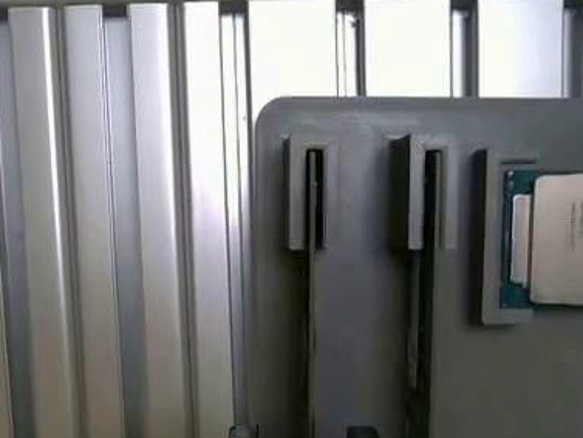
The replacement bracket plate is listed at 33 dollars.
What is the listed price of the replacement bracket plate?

33 dollars

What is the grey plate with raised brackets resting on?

The grey plate is resting on a ridged silver metal surface.

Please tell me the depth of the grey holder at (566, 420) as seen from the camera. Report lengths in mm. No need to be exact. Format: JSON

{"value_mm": 216}

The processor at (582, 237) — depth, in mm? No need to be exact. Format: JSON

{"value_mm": 201}

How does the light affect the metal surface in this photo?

The light reflects off the metal, leaving some strips very bright and washed out.

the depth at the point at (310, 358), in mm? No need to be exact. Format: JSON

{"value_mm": 201}

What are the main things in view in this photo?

A ribbed silver metal surface, a grey plate with raised slotted brackets, and a processor chip are in view.

